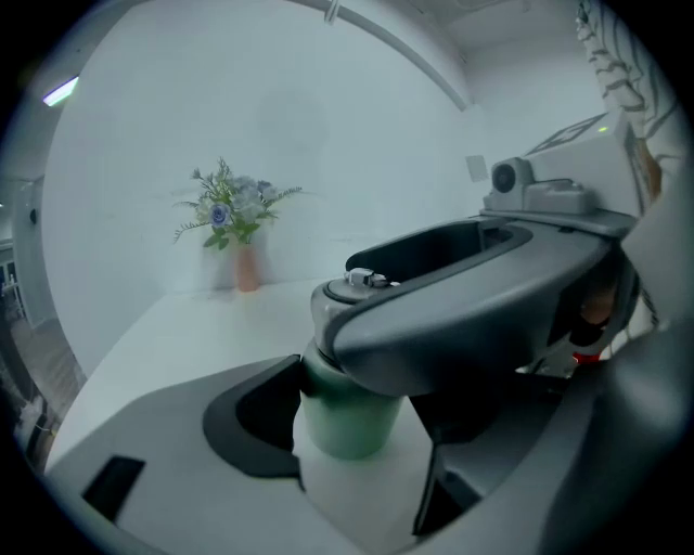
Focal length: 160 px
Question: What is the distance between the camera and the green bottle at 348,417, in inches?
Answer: 2.9 in

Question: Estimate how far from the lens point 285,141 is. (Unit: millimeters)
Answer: 390 mm

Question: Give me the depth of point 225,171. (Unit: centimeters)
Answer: 26.3 cm

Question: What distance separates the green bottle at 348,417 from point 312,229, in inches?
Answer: 19.9 in

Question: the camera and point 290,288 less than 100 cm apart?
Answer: yes

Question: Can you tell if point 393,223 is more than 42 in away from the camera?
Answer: no

